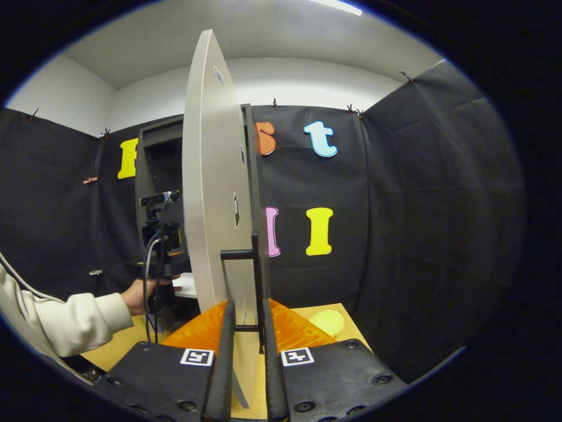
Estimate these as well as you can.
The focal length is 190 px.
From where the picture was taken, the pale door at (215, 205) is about 158mm away.
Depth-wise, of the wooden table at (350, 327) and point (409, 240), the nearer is the wooden table at (350, 327).
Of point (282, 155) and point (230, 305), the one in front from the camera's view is point (230, 305).
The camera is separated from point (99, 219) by 692mm.
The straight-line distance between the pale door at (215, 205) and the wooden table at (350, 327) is 805mm.
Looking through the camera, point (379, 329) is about 788mm away.
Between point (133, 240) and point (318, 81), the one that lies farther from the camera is point (318, 81).
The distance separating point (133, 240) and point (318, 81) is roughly 1655mm.
